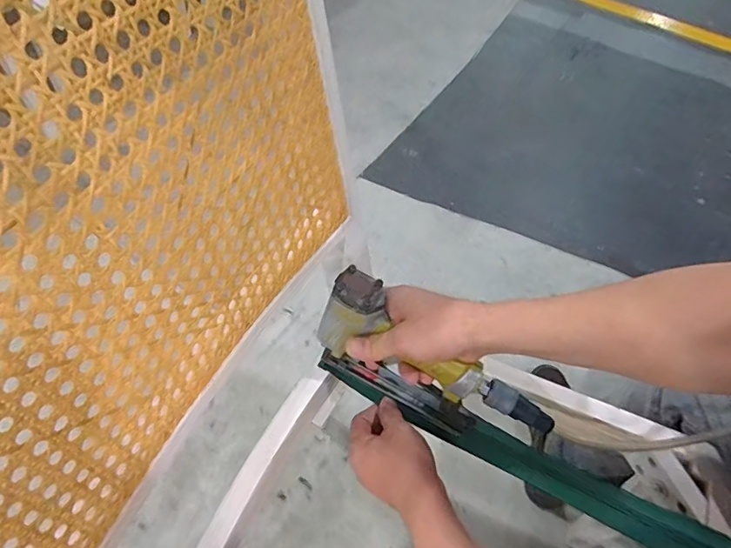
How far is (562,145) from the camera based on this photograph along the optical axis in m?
1.68

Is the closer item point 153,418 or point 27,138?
point 27,138

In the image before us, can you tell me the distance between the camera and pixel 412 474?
47.1 centimetres

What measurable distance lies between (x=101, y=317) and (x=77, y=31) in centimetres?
13.9

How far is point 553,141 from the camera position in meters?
1.68

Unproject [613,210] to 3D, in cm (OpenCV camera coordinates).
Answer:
(66.5, -17.2, 134.3)

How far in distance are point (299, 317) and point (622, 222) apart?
887mm

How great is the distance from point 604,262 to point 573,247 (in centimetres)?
8.2

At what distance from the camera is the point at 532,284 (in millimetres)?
1211

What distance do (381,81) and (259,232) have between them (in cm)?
143.2

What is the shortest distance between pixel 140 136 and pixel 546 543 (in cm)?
92.8

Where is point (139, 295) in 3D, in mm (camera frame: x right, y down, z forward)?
(-131, 12, 289)

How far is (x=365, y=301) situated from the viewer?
47.8 cm

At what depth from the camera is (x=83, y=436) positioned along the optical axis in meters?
0.28

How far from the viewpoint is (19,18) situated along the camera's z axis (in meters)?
0.20

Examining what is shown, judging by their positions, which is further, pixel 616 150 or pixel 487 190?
pixel 616 150

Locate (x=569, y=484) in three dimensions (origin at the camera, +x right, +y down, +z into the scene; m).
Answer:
(0.219, 0.225, 0.536)

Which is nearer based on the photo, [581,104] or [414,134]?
[414,134]

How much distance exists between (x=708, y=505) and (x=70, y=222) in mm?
615

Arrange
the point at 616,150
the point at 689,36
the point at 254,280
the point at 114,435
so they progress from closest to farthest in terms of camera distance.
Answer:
the point at 114,435, the point at 254,280, the point at 616,150, the point at 689,36

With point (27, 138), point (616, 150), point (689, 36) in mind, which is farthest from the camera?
point (689, 36)

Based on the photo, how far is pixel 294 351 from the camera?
3.456 feet

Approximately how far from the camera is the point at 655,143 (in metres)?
1.61
